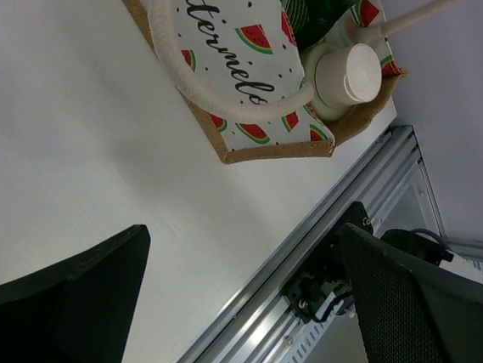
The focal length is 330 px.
> Tell the distance of the fingers tips to the green bottle @ 315,7.
0.215 m
> Along the approach vector, what's the offset from the TCP to the bag @ 222,40?
0.178 m
> To get my fingers lined up with the bag @ 222,40, which way and how far do I move sideways?
0.016 m left
